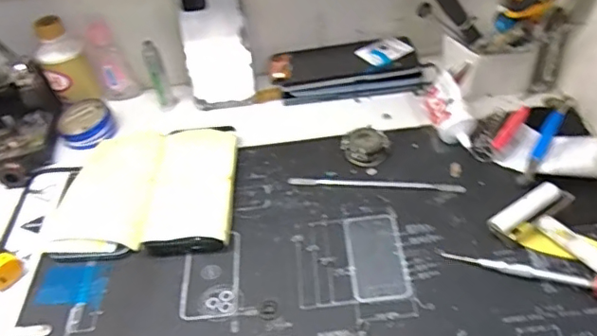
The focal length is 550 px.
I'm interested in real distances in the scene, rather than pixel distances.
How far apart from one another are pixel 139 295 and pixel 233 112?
25.8 centimetres

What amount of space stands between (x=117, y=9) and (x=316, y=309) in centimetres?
42.9

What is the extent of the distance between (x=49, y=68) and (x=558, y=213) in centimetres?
55.4

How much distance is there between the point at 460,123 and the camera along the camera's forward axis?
0.538 meters

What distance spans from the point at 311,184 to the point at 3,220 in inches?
12.88

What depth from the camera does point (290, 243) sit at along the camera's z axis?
49.7cm

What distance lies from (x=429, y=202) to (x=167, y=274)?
25.0 centimetres

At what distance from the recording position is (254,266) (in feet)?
1.583

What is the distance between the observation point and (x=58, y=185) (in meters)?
0.581

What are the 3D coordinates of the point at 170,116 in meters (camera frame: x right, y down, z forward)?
(-0.159, -0.063, 0.677)

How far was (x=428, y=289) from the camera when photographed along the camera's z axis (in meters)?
0.448

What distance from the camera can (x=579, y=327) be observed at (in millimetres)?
407

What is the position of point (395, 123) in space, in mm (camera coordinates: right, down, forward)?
(108, -49, 607)

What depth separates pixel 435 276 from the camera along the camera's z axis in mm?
455

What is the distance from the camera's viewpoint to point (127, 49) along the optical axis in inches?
26.60

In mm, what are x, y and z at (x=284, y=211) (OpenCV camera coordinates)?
(-13, 42, 525)

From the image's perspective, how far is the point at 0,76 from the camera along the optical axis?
59.4 cm

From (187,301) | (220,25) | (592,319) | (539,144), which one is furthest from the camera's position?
(220,25)

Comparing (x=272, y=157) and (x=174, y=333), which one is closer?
(x=174, y=333)

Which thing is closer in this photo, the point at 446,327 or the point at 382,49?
the point at 446,327

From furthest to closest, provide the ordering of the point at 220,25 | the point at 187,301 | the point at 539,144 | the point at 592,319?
the point at 220,25 → the point at 539,144 → the point at 187,301 → the point at 592,319

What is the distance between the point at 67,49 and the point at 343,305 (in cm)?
42.7

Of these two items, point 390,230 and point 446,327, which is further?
point 390,230
